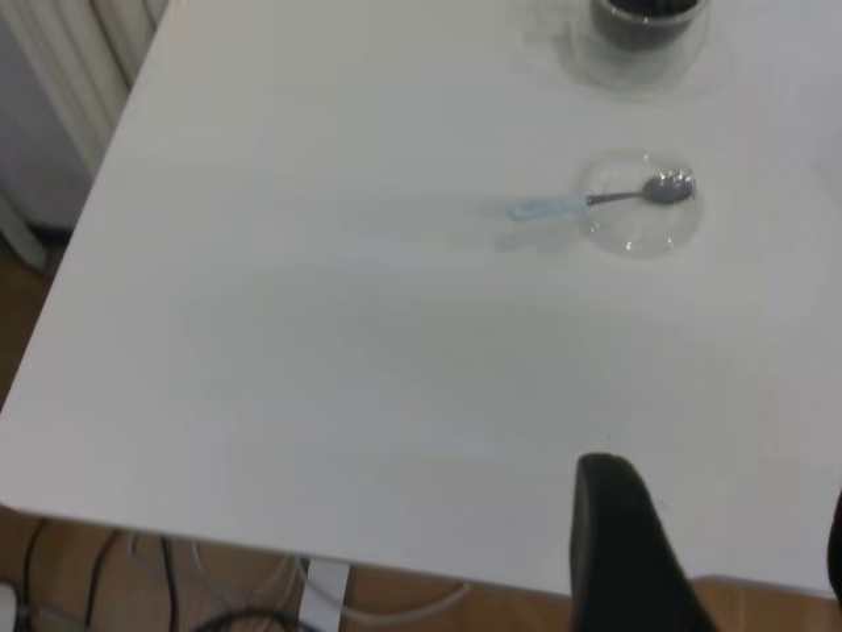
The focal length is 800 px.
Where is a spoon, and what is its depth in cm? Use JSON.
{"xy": [671, 187], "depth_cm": 57.4}
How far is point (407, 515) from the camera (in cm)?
48.2
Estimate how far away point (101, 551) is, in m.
1.351
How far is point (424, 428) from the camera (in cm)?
50.4
